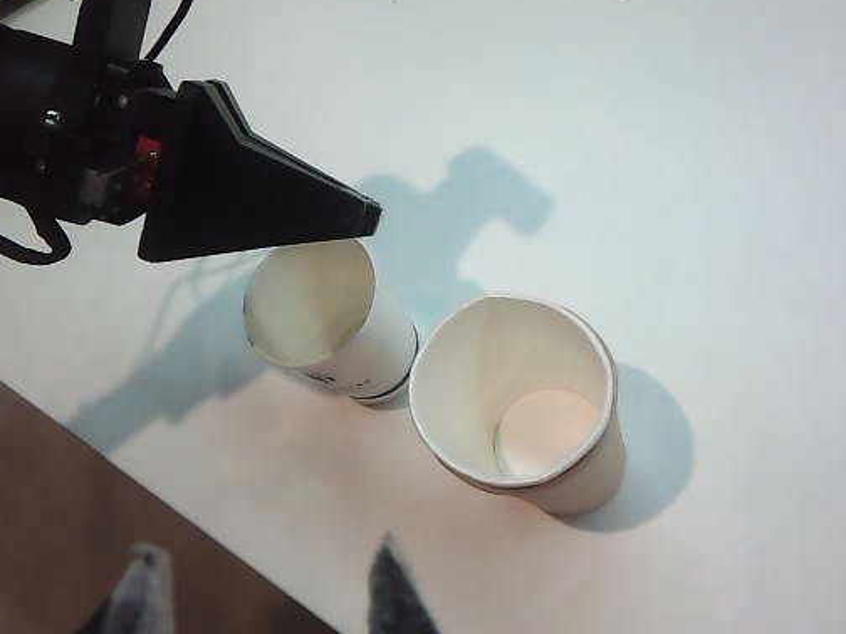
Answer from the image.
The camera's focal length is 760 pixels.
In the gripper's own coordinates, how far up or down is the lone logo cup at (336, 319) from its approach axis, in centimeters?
16.8 cm down

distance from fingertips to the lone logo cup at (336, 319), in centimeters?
32.5 cm

